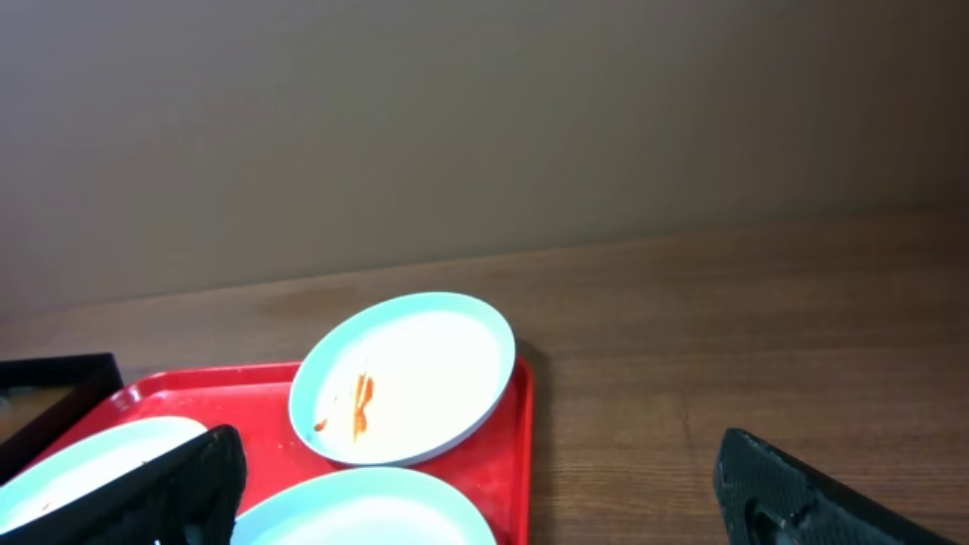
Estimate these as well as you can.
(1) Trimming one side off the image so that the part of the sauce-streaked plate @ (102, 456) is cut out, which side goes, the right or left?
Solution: left
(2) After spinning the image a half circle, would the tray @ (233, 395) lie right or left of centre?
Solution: right
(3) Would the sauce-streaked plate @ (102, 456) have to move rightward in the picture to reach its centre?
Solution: yes
